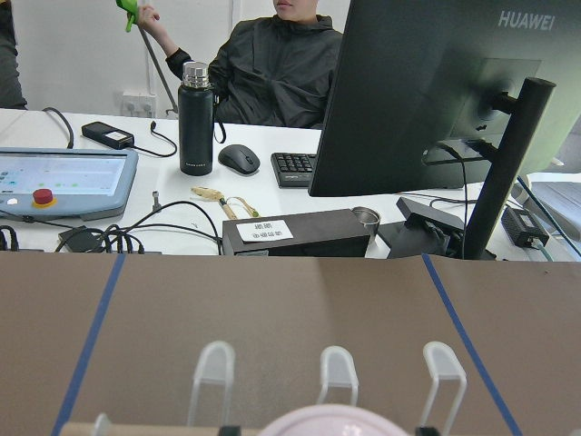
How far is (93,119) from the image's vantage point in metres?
1.075

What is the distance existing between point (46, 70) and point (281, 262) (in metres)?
2.169

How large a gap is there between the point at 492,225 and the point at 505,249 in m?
0.192

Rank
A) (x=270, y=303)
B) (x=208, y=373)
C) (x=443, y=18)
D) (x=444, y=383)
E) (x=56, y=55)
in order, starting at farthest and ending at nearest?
(x=56, y=55)
(x=443, y=18)
(x=270, y=303)
(x=444, y=383)
(x=208, y=373)

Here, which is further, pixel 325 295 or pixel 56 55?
pixel 56 55

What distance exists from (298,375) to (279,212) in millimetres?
452

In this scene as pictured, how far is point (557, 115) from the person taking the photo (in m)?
0.721

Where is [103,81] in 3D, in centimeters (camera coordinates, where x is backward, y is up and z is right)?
(-220.8, 71.2, -99.2)

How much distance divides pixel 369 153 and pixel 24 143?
77.7cm

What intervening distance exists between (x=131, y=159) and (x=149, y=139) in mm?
176

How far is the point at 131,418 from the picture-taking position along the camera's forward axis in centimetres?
35.3

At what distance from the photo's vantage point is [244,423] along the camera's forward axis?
36.1cm

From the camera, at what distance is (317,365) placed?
41.9 cm

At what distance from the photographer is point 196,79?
2.634 ft

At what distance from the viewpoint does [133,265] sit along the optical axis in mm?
504

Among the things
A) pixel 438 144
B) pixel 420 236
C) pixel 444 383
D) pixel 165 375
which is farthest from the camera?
pixel 420 236

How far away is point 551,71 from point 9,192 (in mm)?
905

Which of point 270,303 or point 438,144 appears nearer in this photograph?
point 270,303

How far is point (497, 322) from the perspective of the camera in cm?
49.8

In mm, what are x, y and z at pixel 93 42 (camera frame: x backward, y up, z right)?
(-2092, 871, -991)

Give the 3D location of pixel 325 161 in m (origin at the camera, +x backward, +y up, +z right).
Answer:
(-0.592, 0.078, 0.048)

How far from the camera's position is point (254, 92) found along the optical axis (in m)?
1.385

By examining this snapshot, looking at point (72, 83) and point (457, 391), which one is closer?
point (457, 391)
